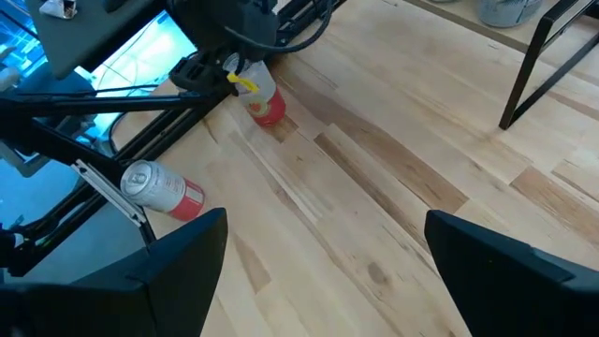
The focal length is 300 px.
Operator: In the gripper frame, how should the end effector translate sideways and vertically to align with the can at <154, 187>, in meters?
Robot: You'd move 0.224 m to the left and 0.119 m down.
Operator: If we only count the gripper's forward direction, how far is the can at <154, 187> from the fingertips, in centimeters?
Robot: Looks like 29.3 cm.
